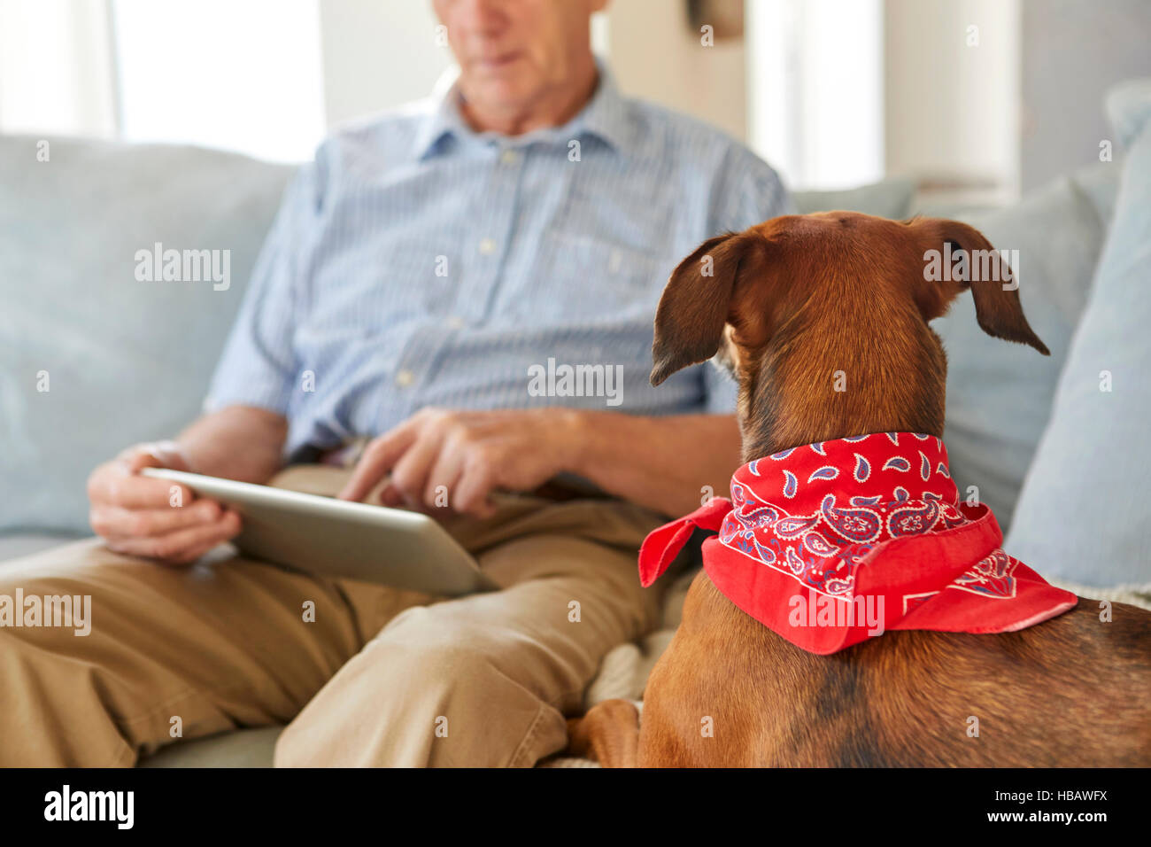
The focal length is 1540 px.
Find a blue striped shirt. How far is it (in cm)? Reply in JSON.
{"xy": [482, 270], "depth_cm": 121.6}
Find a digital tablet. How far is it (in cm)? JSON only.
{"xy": [341, 537], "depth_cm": 92.9}
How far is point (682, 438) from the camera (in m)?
1.083
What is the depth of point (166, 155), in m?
1.469
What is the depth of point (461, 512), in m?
1.061
